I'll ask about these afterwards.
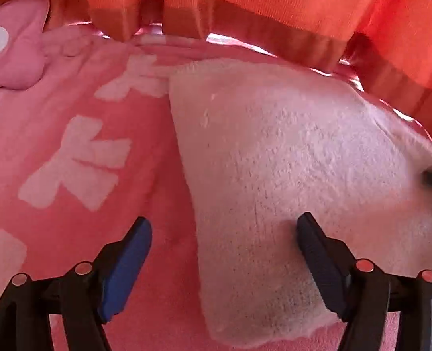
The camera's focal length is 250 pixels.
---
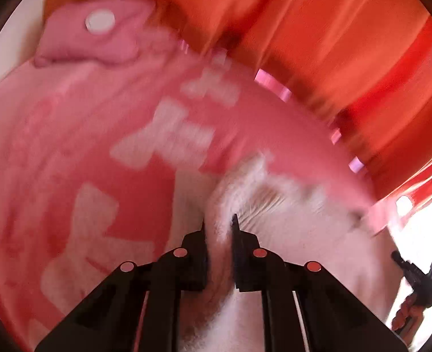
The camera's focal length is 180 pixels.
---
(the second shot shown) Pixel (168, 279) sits 6.1 cm from the camera.
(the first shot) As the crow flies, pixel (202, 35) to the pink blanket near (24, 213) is 33.8 cm.
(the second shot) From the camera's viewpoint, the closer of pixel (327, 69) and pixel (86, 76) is pixel (86, 76).
